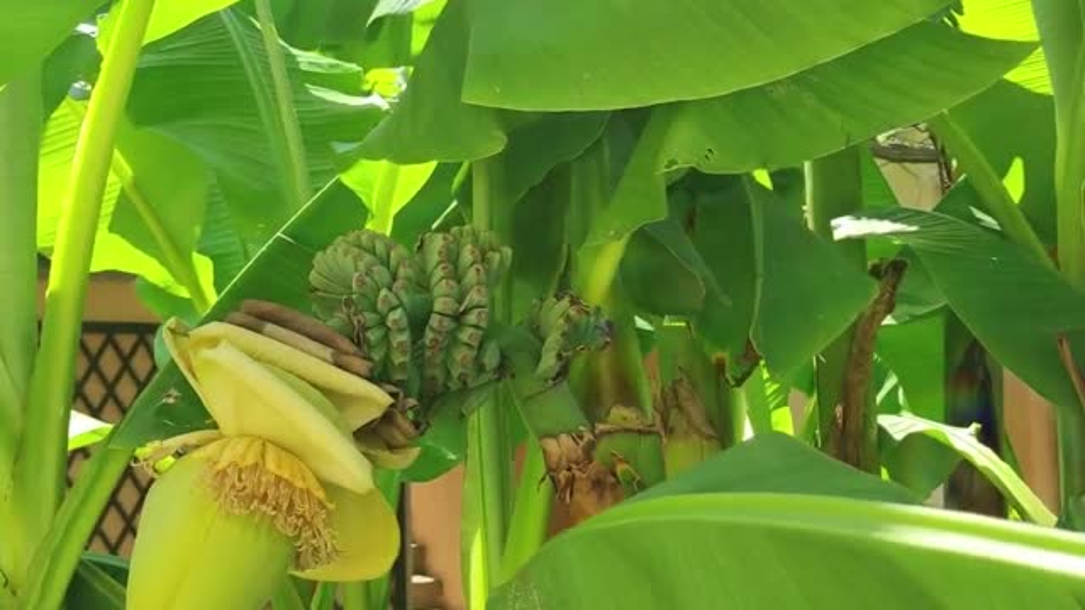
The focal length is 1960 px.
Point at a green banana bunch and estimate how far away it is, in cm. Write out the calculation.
Location: (414, 305)
Endpoints: (314, 265), (499, 349)
Apparent span = √((499 - 314)² + (349 - 265)²) = 203 px
Real span ≈ 22.0 cm
Distance = focal length · real span / apparent span = 1960 · 22.0 / 203 = 212.4 cm
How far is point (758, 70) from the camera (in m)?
1.97
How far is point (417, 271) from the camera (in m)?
2.17
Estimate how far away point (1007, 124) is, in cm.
300.6
